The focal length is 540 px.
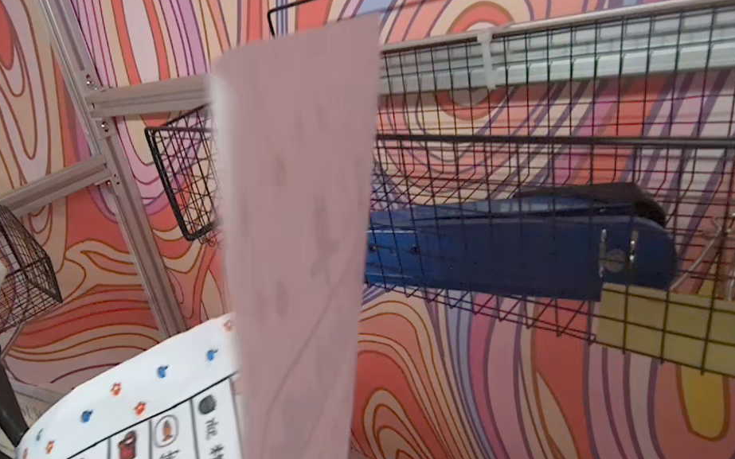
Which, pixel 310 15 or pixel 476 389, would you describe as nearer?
pixel 310 15

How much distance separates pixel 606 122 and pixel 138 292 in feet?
2.41

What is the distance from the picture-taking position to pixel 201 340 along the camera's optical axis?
25.2 cm

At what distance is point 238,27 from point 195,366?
0.43m

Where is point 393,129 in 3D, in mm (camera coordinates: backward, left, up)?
(-513, -18, 82)

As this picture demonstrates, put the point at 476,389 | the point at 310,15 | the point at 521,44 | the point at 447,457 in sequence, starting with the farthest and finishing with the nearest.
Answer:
the point at 447,457, the point at 476,389, the point at 310,15, the point at 521,44

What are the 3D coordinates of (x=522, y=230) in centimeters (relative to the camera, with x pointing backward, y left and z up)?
(-27.7, -7.2, -0.2)

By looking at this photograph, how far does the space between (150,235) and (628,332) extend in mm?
774

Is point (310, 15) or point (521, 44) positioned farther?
point (310, 15)

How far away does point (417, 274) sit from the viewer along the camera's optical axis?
0.31m

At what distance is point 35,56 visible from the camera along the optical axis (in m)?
0.72

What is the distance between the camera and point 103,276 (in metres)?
0.81

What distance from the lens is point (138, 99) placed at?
68.3 cm

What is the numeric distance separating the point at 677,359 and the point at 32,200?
771mm

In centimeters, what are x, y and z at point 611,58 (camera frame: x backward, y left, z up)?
(-34.4, -13.2, 8.6)

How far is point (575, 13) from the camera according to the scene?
399mm

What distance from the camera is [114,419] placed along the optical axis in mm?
228

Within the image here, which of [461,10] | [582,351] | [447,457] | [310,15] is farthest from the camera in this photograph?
[447,457]

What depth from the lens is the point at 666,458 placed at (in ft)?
1.53

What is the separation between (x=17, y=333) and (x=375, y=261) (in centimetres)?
66.2

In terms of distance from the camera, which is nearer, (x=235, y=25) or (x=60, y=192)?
(x=235, y=25)

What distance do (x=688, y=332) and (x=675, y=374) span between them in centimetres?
26.2

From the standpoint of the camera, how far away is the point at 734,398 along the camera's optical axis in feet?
1.39
